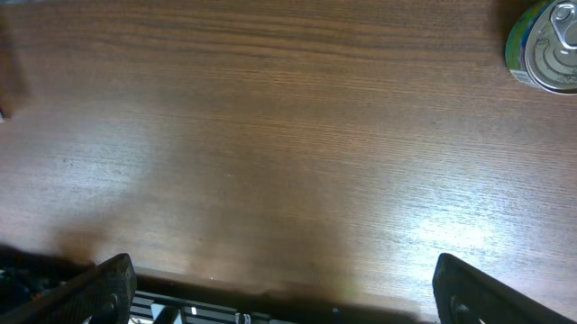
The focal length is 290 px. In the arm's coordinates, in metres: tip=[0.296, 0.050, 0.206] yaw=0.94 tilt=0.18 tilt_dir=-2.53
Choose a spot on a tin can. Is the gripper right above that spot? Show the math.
Tin can: at (542, 41)
Where the gripper would land: (323, 119)
Gap right in the image ≈ 0.158 m
Gap up in the image ≈ 0.072 m
Image right, in the arm's axes = (cos(yaw), sin(yaw)) = (cos(0.94), sin(0.94)) = (0.590, 0.808)
Image up, in the arm's axes = (-sin(yaw), cos(yaw)) = (-0.808, 0.590)
Move = gap right × image right + gap up × image up = 0.158 × (0.590, 0.808) + 0.072 × (-0.808, 0.590) = (0.035, 0.170) m
Target = tip + move = (0.296, 0.050) + (0.035, 0.170) = (0.331, 0.220) m
Distance to move = √(0.035² + 0.170²) = 0.174 m
Lined up (within 0.02 m)? 0.174 ≥ 0.02, so no
